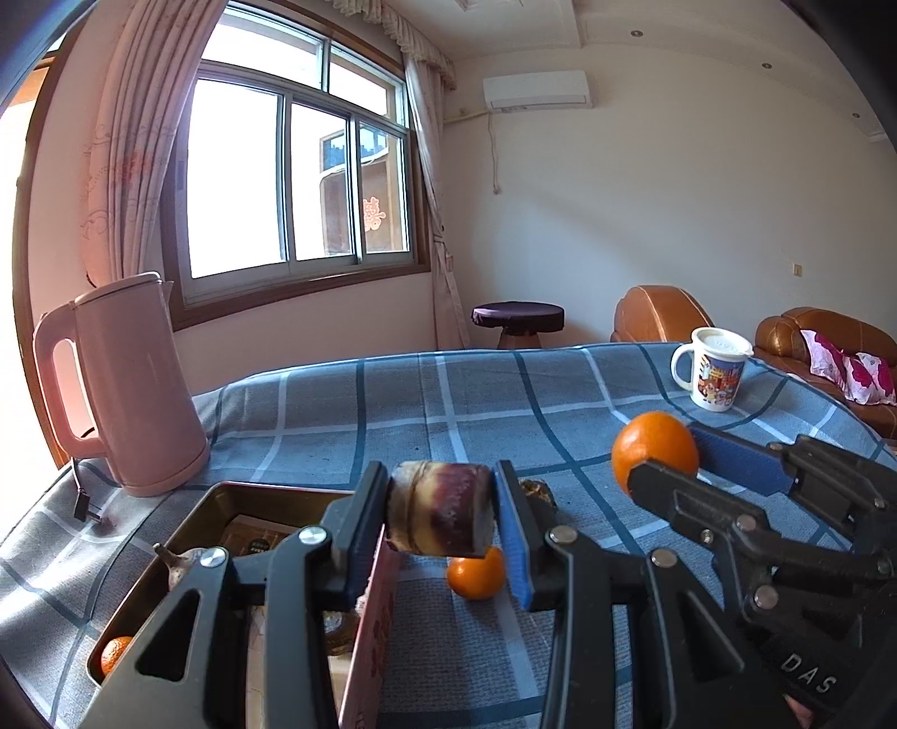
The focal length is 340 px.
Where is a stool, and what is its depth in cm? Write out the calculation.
Location: (519, 320)
Edges: (475, 325), (564, 325)
Size in pixels = 564 - 475 = 89 px
Real size ≈ 56.6 cm
Distance from the camera = focal length · real size / size in pixels = 340 · 56.6 / 89 = 216.2 cm
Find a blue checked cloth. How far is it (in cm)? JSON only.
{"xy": [449, 404], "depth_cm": 40.8}
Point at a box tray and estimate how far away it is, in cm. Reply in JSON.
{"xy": [185, 527], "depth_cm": 17.6}
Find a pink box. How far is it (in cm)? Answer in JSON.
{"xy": [370, 634], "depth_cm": 12.8}
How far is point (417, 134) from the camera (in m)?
1.895
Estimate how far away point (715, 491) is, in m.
0.076
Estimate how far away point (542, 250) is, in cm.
231.7
